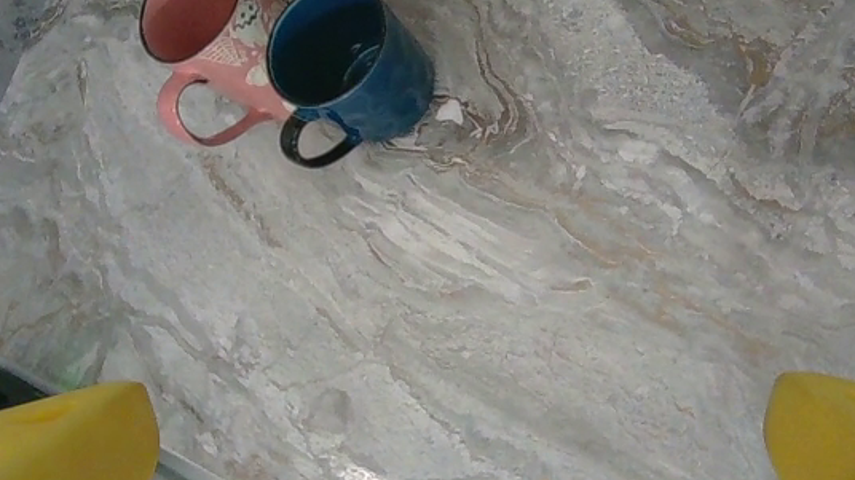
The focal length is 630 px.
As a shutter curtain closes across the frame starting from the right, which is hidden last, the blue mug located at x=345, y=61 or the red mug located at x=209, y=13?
The red mug

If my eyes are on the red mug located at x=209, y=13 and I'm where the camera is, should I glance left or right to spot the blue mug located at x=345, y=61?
Right

